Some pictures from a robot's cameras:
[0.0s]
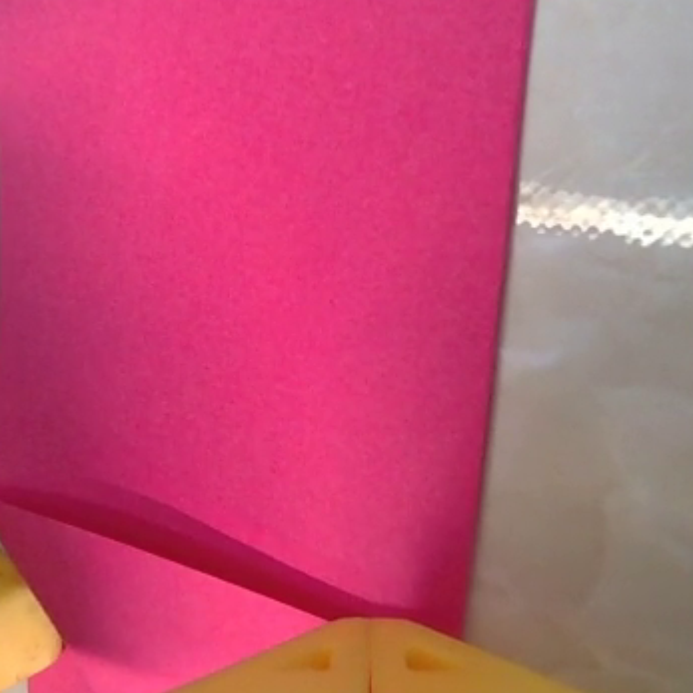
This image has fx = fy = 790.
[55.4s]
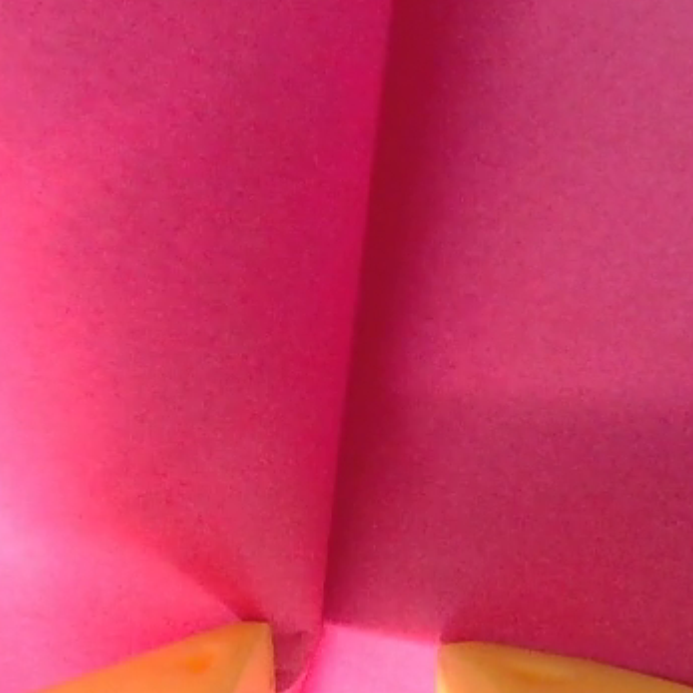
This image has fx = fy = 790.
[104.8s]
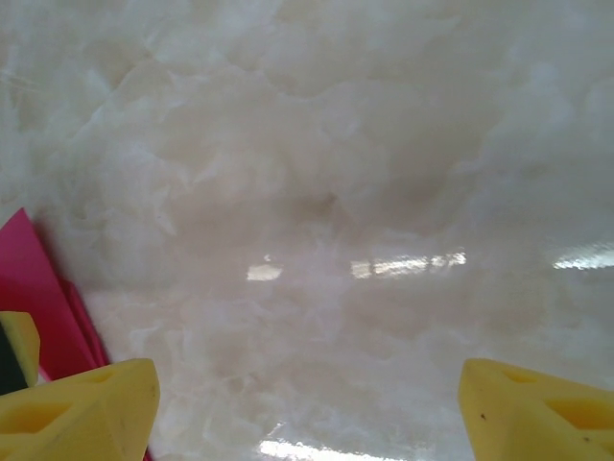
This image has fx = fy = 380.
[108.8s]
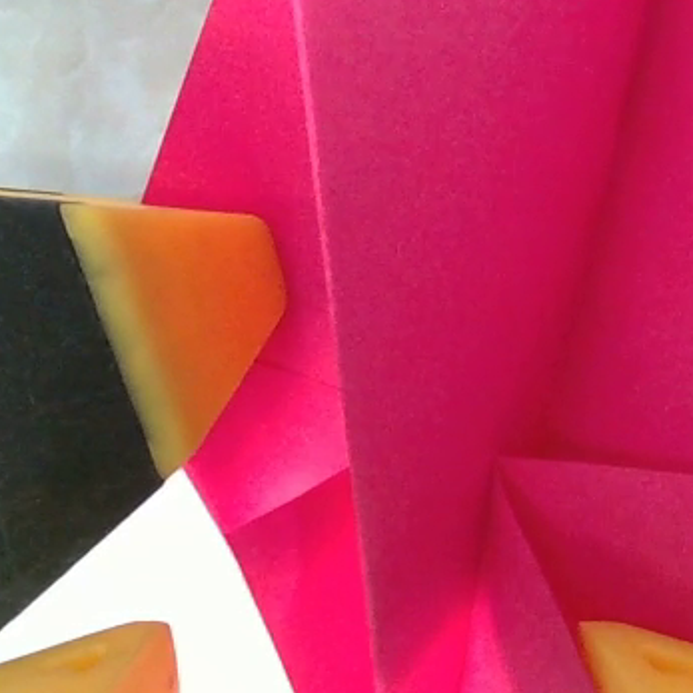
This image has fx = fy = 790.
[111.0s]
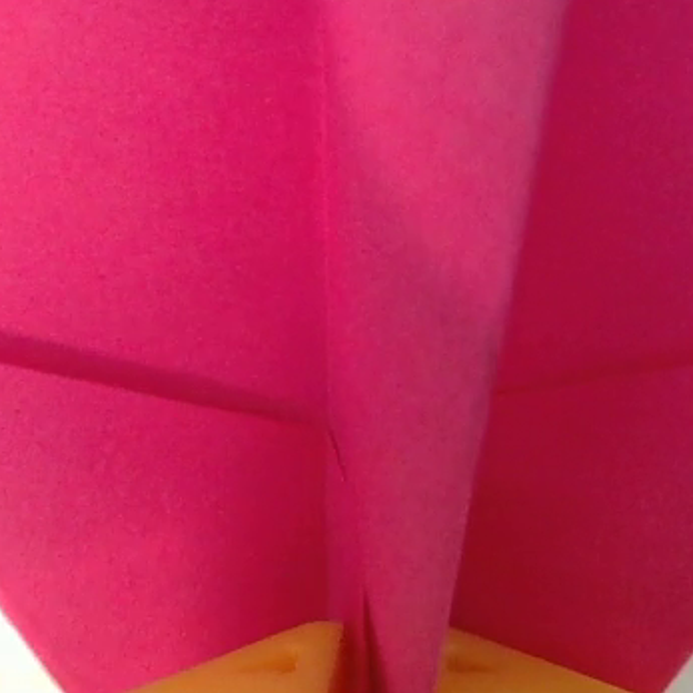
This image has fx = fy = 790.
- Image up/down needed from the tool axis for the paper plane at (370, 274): Up.
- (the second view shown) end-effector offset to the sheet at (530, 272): Right: 0.6 in, up: 1.9 in and forward: 0.0 in.
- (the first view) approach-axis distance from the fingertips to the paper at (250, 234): 1.3 in.
